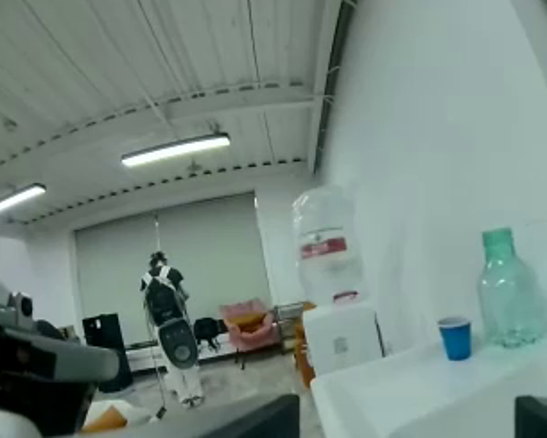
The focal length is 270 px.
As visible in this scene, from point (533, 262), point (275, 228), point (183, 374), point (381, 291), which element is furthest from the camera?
point (275, 228)

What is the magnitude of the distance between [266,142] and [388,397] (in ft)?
12.636

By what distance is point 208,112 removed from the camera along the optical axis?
2.891 meters

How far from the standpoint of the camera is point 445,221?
78.9cm

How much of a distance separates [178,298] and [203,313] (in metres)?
1.904

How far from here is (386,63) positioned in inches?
46.93

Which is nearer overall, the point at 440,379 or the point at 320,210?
the point at 440,379

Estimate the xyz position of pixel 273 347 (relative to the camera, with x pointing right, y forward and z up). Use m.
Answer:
(-0.095, 3.878, -1.861)

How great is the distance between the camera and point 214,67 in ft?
8.286

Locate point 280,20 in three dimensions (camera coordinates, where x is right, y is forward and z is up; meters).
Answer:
(-0.062, 2.036, 1.546)

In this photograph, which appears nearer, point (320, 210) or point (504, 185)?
point (504, 185)

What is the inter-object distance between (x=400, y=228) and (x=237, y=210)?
357.0 cm

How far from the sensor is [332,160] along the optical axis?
9.848ft

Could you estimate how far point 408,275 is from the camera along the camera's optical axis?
118.3 centimetres

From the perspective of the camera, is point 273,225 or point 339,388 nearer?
point 339,388

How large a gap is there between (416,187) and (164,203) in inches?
175.90

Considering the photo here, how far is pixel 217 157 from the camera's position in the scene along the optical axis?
4234 millimetres

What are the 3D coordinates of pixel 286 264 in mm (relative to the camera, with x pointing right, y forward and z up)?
(170, 4170, -681)

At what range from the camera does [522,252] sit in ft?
1.405

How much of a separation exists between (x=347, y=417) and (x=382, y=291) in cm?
152.0

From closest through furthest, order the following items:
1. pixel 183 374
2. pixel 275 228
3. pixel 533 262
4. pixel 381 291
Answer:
1. pixel 533 262
2. pixel 381 291
3. pixel 183 374
4. pixel 275 228

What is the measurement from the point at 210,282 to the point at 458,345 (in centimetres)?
434.4

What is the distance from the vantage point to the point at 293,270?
162.50 inches
